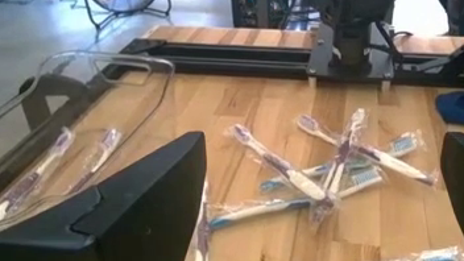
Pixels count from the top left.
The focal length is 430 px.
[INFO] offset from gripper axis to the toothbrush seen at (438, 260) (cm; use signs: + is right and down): [11.2, 21.4]
